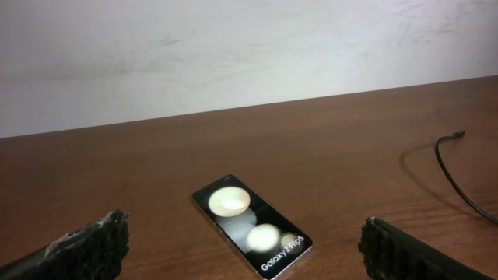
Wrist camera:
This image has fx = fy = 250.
Q1. would 20 centimeters of forward travel leave the gripper short of the phone near (272, 243)
Write 1 for yes and 0 for no.
A1. 0

Q2. Shift needed to aim at the phone near (272, 243), excluding any forward motion? (in cm) Round it. Number only. Use signs: + is right and down.
A2. 3, 16

